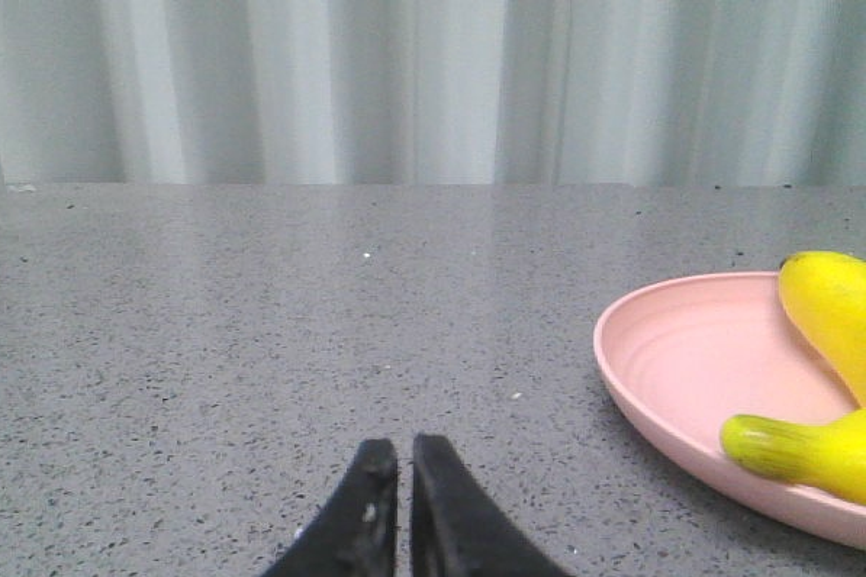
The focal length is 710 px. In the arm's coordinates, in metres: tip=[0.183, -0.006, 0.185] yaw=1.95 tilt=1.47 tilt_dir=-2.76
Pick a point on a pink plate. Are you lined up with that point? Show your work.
Pink plate: at (679, 363)
Going straight down, the gripper lands: below the image
Gap right in the image ≈ 0.133 m
Gap up in the image ≈ 0.196 m
Image right, in the arm's axes = (cos(yaw), sin(yaw)) = (cos(1.95), sin(1.95)) = (-0.370, 0.929)
Image up, in the arm's axes = (-sin(yaw), cos(yaw)) = (-0.929, -0.370)
Move = gap right × image right + gap up × image up = 0.133 × (-0.370, 0.929) + 0.196 × (-0.929, -0.370) = (-0.231, 0.051) m
New position = tip + move = (0.183, -0.006) + (-0.231, 0.051) = (-0.048, 0.045) m
Distance to move = √((-0.231)² + 0.051²) = 0.237 m
Lined up (within 0.02 m)? 0.237 ≥ 0.02, so no
